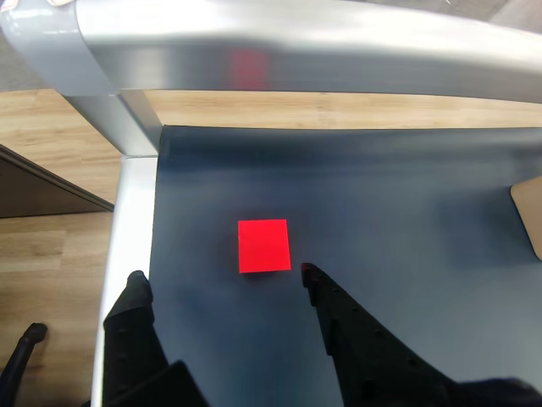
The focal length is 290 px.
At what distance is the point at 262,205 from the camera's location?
20.4cm

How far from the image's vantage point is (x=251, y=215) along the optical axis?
201 millimetres

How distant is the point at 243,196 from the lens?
20.5 cm

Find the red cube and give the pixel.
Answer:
(263,246)

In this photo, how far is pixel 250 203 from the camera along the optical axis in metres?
0.204
